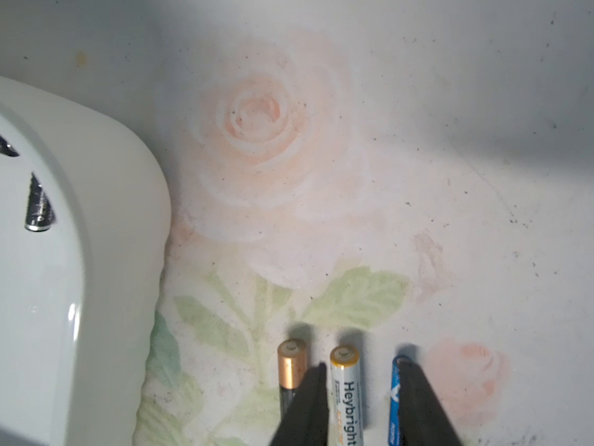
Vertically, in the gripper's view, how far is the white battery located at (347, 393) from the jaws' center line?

Down: 7.5 cm.

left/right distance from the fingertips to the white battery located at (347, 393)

Left: 0.3 cm.

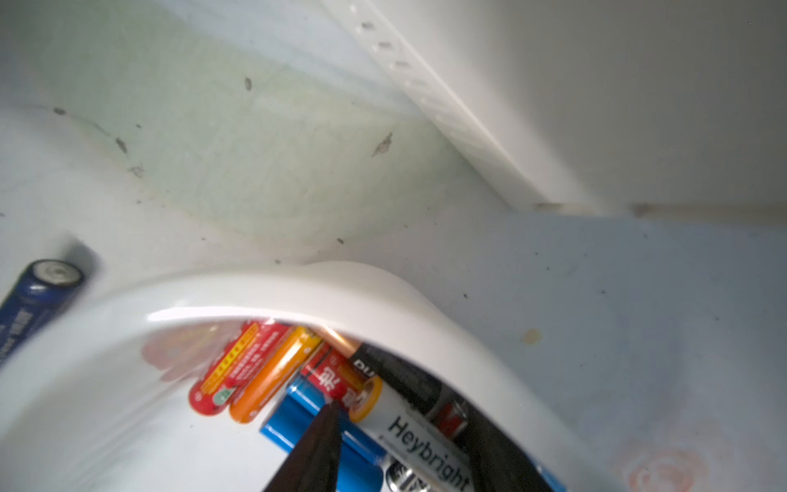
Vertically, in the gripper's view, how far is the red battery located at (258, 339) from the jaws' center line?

Up: 2.5 cm.

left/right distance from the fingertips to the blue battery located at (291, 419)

Left: 3.6 cm.

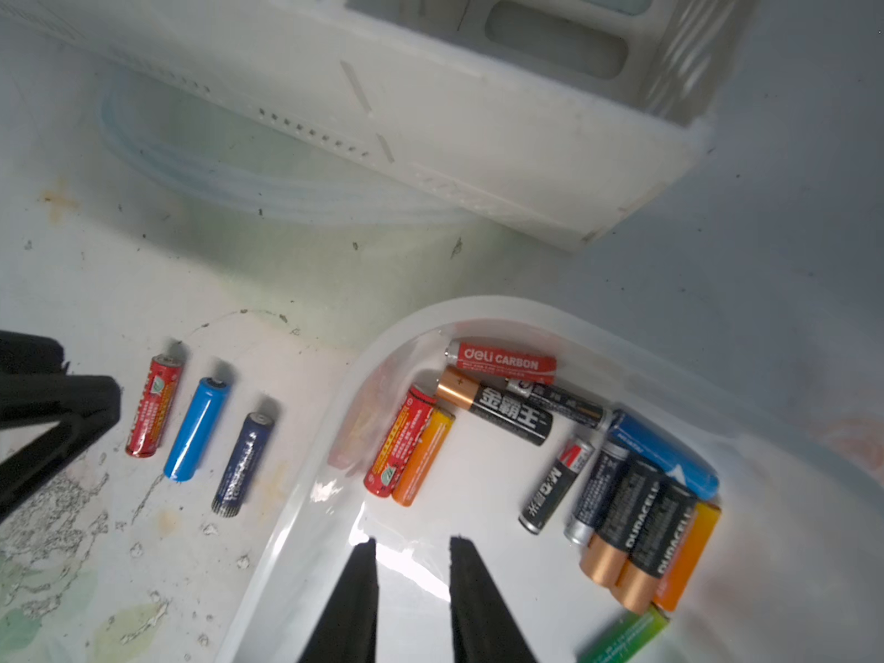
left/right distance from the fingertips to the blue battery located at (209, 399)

Left: 9.4 cm.

